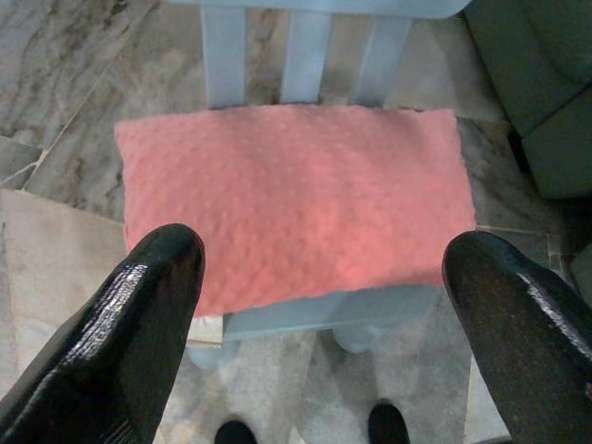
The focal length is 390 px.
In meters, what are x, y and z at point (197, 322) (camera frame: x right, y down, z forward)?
(-0.099, 0.102, 0.385)

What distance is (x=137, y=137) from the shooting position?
1.374 feet

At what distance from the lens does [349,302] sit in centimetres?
44.0

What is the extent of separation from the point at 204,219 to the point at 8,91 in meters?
0.720

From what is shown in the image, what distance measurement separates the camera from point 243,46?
1.333 ft

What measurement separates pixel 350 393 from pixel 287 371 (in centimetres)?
12.0

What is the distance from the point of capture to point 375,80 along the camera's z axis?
0.464m

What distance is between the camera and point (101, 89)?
831 mm

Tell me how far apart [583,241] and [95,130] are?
111.6 centimetres

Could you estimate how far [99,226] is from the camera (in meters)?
0.728

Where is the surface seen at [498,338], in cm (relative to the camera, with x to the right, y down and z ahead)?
(4.2, 2.4, 7.8)

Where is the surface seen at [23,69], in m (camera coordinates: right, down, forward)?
(-0.587, -0.329, 0.822)

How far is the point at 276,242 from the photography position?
0.376 meters

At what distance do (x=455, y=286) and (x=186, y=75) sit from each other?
0.901 meters

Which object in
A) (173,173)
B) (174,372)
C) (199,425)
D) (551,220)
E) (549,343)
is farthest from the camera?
(551,220)

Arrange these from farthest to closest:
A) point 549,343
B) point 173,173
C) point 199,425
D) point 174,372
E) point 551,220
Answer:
point 551,220
point 199,425
point 173,173
point 174,372
point 549,343

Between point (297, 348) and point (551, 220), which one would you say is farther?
point (551, 220)

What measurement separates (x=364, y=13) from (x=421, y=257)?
0.260m

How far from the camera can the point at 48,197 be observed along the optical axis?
73.4cm

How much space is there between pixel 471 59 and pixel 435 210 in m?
0.816

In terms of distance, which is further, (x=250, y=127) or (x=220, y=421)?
(x=220, y=421)

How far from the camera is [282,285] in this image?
0.380 metres

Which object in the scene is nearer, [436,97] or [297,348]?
[297,348]
